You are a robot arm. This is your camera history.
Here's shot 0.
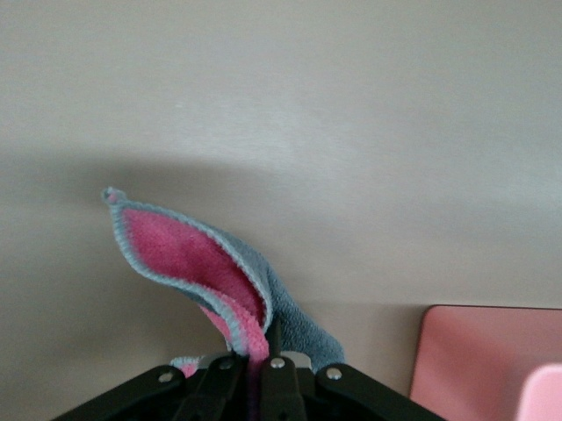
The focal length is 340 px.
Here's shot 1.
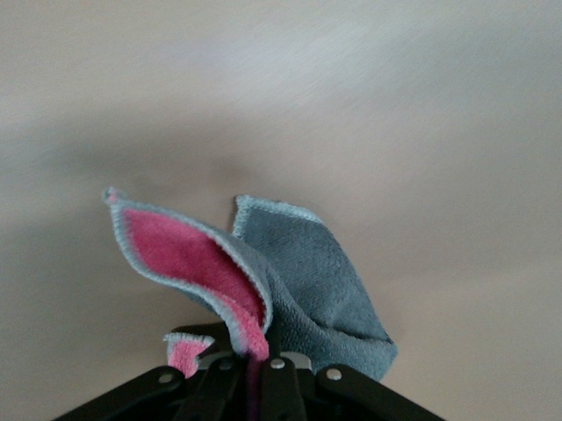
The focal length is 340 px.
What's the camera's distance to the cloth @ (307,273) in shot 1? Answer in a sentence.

The cloth @ (307,273) in shot 1 is at a depth of 17.7 centimeters.

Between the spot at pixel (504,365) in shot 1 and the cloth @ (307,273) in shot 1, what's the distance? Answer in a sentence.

The spot at pixel (504,365) in shot 1 and the cloth @ (307,273) in shot 1 sit about 17.7 centimeters from each other.

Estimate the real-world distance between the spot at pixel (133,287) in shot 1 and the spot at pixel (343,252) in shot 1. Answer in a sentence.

In the real scene, the spot at pixel (133,287) in shot 1 and the spot at pixel (343,252) in shot 1 are separated by 11.6 centimeters, point to point.

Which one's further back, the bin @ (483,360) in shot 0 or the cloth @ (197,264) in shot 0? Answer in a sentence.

Comparing the cloth @ (197,264) in shot 0 and the bin @ (483,360) in shot 0, the more distant object is the bin.

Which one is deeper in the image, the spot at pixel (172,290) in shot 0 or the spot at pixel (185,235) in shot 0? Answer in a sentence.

Out of the spot at pixel (185,235) in shot 0 and the spot at pixel (172,290) in shot 0, the one further from the camera is the spot at pixel (172,290) in shot 0.

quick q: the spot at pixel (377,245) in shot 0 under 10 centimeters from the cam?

no

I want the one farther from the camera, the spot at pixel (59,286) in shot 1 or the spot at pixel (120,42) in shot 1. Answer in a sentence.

Given the spot at pixel (59,286) in shot 1 and the spot at pixel (120,42) in shot 1, the farther one from the lens is the spot at pixel (59,286) in shot 1.

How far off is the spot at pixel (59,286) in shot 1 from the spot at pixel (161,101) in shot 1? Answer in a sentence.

The direct distance between the spot at pixel (161,101) in shot 1 and the spot at pixel (59,286) in shot 1 works out to 11.2 centimeters.

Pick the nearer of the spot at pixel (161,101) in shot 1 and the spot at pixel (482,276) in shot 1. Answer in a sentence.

Depth-wise, of the spot at pixel (161,101) in shot 1 and the spot at pixel (482,276) in shot 1, the nearer is the spot at pixel (161,101) in shot 1.

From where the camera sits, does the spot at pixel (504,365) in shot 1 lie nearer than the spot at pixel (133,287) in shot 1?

no

